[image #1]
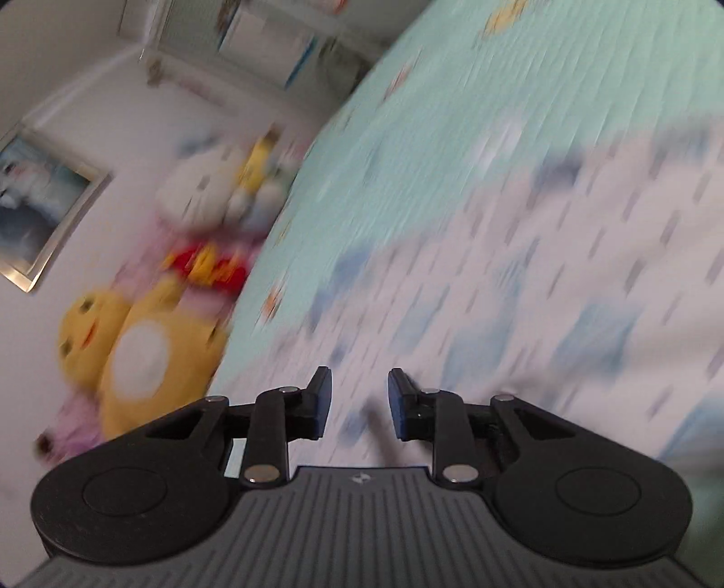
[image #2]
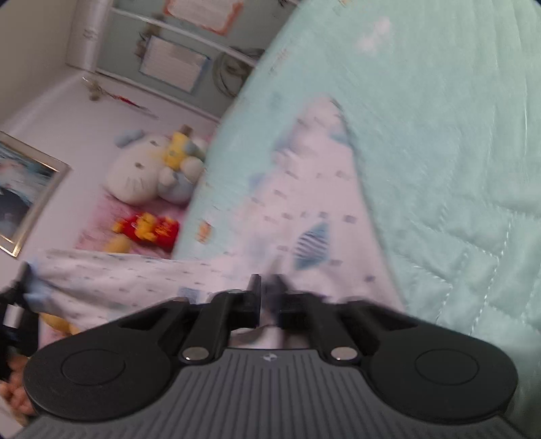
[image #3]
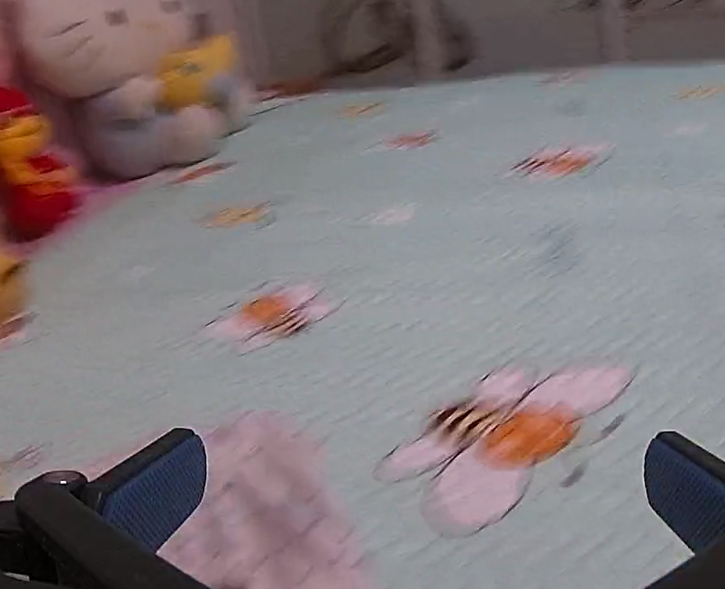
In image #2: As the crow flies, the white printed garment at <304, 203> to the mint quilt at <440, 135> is nine centimetres.
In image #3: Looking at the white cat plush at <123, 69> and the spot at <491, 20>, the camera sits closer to the white cat plush at <123, 69>.
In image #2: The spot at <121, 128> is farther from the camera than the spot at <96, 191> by forty-three centimetres.
